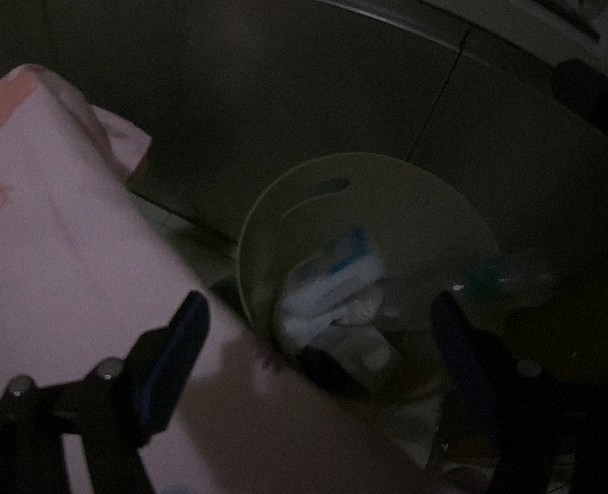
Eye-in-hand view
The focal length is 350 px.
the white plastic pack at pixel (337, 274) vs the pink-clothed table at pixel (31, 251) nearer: the pink-clothed table
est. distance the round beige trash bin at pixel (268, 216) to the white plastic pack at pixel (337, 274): 80 mm
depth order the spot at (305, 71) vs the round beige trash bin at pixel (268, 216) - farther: the spot at (305, 71)
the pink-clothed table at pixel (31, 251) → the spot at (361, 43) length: 366 mm
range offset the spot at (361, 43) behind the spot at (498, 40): 69 mm
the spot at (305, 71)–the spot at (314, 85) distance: 22 mm
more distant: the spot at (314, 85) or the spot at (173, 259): the spot at (314, 85)
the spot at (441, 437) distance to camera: 742 mm
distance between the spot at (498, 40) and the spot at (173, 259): 350 mm
